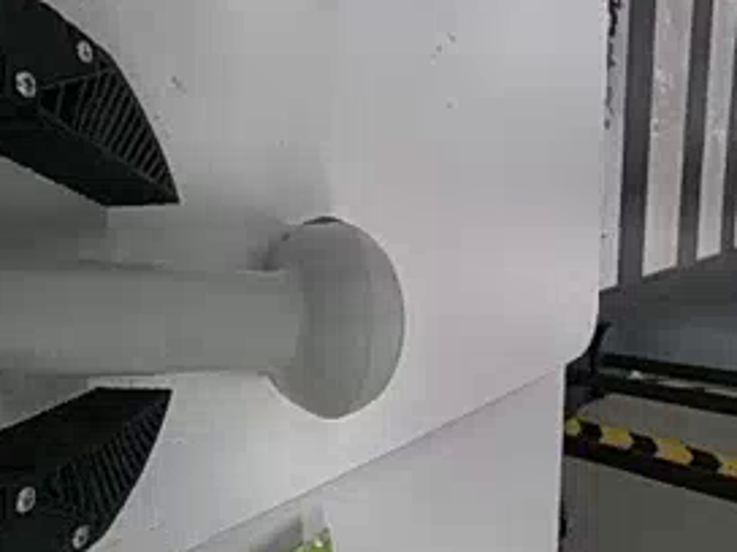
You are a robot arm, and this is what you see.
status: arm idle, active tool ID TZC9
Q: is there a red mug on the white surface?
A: No, there's no red mug in view.
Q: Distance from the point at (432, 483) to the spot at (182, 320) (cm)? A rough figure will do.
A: 29 centimeters
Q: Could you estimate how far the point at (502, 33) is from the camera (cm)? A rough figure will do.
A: 36 centimeters
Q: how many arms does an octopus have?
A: eight
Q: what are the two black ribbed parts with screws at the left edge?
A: gripper fingers
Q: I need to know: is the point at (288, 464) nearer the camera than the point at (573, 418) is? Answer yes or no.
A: yes
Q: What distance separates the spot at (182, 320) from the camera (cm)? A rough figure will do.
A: 19 centimeters
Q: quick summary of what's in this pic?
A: A smooth grey object with a cylindrical shaft and a wider rounded end sits on a white surface between two black gripper fingers, with yellow-and-black striping off to the right.
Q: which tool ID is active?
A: TZC9
